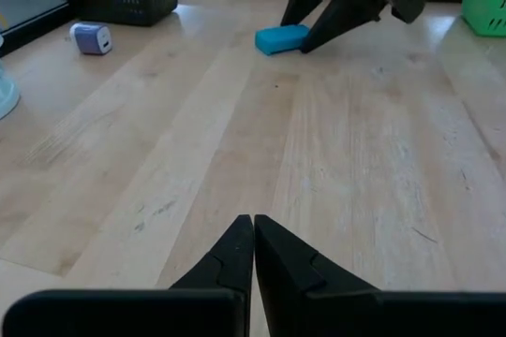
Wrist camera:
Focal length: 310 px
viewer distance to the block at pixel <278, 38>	326 mm
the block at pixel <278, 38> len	56 mm
